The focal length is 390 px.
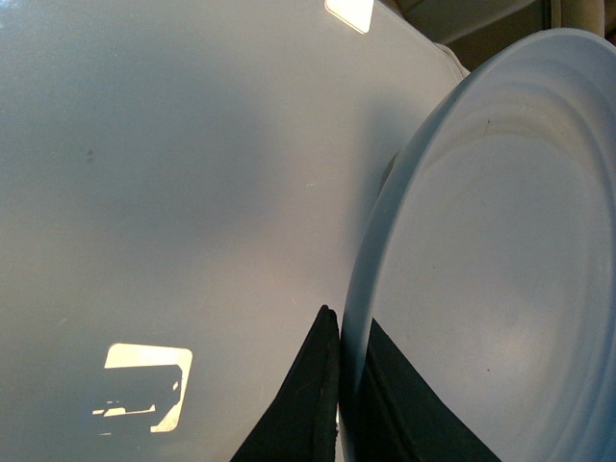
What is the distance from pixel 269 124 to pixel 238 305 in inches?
7.89

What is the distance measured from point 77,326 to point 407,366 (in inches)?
12.18

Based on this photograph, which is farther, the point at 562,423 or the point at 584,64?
the point at 562,423

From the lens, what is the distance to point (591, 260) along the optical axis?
181 millimetres

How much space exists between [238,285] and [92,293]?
0.428ft

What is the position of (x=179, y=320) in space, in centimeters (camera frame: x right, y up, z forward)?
(-11.8, -7.8, 35.2)

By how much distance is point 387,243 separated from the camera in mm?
83

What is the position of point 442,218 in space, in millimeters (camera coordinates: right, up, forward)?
(44, 6, 126)

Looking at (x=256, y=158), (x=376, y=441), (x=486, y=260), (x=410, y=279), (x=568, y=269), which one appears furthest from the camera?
(x=256, y=158)

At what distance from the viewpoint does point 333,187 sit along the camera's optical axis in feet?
1.55

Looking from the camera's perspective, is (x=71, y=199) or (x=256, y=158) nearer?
(x=71, y=199)

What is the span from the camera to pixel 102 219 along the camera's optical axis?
1.055ft

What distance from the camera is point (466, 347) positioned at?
13.6 centimetres

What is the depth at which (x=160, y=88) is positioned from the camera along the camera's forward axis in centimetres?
36.0

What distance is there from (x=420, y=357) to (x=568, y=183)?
0.11m

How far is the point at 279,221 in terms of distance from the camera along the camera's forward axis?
1.389 feet

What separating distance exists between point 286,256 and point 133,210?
16.3 cm

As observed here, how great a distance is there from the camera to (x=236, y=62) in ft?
1.35

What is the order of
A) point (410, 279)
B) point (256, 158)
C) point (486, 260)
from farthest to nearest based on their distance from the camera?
point (256, 158)
point (486, 260)
point (410, 279)

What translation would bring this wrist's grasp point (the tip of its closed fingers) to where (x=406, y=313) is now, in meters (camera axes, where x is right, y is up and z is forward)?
(0.022, -0.002, 0.018)

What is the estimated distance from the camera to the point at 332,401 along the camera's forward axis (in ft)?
0.22

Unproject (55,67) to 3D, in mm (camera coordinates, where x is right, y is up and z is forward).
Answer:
(-206, 138, 310)

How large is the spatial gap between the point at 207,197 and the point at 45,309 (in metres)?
0.16

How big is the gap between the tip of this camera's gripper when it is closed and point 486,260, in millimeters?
69

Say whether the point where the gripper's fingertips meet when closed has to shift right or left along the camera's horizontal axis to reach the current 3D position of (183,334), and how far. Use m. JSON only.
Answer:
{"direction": "left", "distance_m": 0.123}

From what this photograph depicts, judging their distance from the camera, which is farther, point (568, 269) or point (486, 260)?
point (568, 269)

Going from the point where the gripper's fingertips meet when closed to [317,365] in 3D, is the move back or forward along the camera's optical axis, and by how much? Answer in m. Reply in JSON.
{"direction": "back", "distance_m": 0.026}
